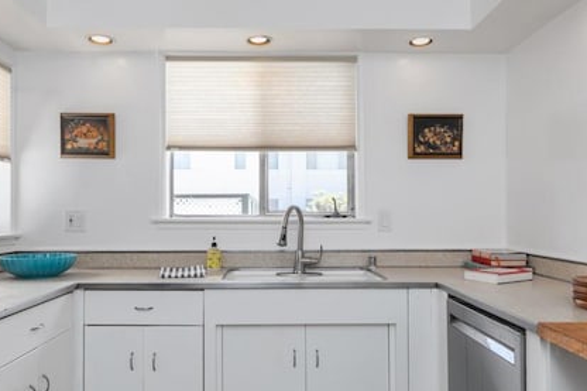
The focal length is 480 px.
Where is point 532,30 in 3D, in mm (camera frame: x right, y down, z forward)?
(1201, -827, 2457)

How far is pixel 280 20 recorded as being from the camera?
2.39 metres

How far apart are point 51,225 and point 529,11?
269 centimetres

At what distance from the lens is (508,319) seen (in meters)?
1.54

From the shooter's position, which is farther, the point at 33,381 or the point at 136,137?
the point at 136,137

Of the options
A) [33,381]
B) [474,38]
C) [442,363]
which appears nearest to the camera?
[33,381]

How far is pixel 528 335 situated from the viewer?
1457 mm

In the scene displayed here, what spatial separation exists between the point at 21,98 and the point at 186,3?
1149mm

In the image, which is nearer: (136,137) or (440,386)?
(440,386)

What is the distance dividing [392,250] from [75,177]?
186 centimetres

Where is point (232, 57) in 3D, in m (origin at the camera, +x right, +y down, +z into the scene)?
(-0.35, -0.79, 2.81)

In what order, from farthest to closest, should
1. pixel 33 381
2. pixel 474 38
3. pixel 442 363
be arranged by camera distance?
1. pixel 474 38
2. pixel 442 363
3. pixel 33 381

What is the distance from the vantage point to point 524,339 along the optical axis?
147 cm

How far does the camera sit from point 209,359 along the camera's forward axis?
2.16 m

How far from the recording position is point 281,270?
2750 millimetres

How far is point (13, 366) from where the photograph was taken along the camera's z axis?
166 cm

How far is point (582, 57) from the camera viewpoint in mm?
2112

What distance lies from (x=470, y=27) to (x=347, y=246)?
1.30 metres

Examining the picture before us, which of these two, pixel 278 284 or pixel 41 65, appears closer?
pixel 278 284

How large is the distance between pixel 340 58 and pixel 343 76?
4.1 inches

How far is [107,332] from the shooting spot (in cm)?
216

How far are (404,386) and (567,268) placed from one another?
90 centimetres

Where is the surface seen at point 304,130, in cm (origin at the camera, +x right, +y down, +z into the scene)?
(6, -38, 284)
